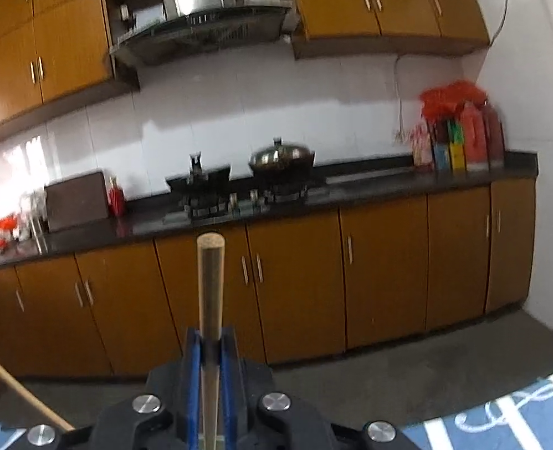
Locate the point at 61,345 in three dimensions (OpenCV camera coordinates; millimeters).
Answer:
(-1045, 592, 1364)

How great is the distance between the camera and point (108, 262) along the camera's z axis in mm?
1297

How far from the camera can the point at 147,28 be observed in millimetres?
1221

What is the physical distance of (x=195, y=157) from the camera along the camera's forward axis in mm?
1469

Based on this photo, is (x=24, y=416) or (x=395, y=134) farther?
(x=395, y=134)

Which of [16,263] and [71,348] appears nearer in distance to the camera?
[16,263]

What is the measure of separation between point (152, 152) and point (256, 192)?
2.256ft

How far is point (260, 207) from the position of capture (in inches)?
54.12

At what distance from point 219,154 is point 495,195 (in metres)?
1.441

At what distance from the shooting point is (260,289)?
1.385m

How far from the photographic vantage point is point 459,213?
138.7 centimetres

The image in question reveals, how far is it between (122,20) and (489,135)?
6.749 ft

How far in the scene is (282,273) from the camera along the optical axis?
1375 mm

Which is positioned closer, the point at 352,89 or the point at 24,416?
the point at 24,416

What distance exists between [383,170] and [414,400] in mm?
1215

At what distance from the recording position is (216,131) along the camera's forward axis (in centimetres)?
177.8

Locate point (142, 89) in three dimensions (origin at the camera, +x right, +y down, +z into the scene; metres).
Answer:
(-0.714, -0.777, 1.693)

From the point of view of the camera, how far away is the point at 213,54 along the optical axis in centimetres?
169.4

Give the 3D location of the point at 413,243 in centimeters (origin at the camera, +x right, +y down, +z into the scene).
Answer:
(59.8, 7.0, 139.8)

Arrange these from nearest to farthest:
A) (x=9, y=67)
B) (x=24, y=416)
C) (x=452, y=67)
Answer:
(x=24, y=416) → (x=9, y=67) → (x=452, y=67)

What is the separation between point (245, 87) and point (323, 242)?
959 mm

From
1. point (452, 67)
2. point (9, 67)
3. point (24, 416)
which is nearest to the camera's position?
point (24, 416)

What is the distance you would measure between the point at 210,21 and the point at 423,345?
1.778m
